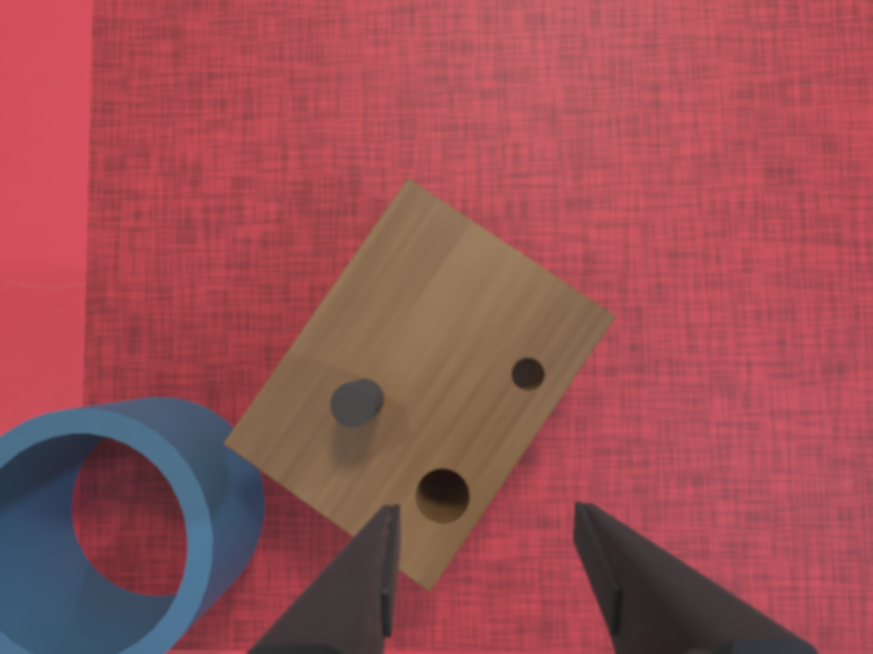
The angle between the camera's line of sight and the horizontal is 86 deg.
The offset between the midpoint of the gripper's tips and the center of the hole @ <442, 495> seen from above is 1.4 centimeters.
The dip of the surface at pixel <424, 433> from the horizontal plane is 0 deg.
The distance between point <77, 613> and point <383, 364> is 15.7 centimeters.
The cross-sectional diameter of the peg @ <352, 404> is 1.3 centimeters.
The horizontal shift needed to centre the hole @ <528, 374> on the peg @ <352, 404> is 5.4 centimeters.
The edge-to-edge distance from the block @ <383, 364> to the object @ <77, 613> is 1.6 centimeters.
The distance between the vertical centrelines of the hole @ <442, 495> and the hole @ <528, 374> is 4.8 centimeters.
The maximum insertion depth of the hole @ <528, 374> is 1.5 centimeters.
